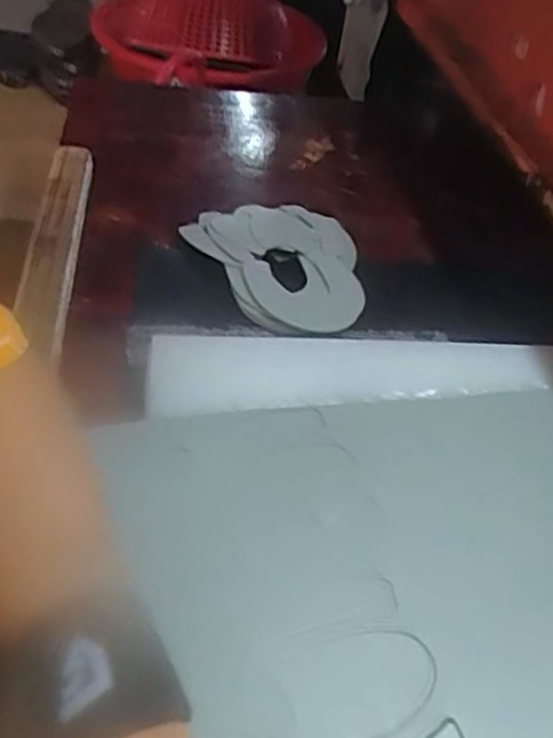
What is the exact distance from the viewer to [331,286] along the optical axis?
2.122 feet

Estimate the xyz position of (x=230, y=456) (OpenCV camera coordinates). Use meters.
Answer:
(-0.027, 0.052, 0.453)

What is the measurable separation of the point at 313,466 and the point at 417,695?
14.4cm

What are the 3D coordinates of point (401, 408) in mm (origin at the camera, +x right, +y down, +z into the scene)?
(83, 26, 508)

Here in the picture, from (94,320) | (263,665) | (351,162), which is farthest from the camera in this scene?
(351,162)

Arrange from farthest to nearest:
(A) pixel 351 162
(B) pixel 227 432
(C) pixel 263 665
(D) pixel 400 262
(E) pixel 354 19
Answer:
1. (E) pixel 354 19
2. (A) pixel 351 162
3. (D) pixel 400 262
4. (B) pixel 227 432
5. (C) pixel 263 665

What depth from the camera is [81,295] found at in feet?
2.084

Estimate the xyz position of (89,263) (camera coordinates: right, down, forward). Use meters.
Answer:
(-0.162, -0.092, 0.666)

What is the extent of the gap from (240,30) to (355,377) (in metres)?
0.905

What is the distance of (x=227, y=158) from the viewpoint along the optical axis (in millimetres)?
861

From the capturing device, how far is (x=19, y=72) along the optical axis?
1393 millimetres

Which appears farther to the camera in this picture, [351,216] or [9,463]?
[351,216]

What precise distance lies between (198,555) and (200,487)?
0.045 m

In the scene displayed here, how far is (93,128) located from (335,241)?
342mm

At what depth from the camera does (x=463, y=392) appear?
0.525 metres

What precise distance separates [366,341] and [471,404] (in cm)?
9.2

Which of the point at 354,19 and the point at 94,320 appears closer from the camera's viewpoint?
the point at 94,320

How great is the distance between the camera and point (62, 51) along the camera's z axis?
129.2 centimetres

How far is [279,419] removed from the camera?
486mm

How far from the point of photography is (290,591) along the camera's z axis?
15.48 inches

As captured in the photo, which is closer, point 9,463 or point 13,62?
point 9,463

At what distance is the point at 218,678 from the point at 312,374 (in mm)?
224

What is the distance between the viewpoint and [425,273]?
0.743 metres
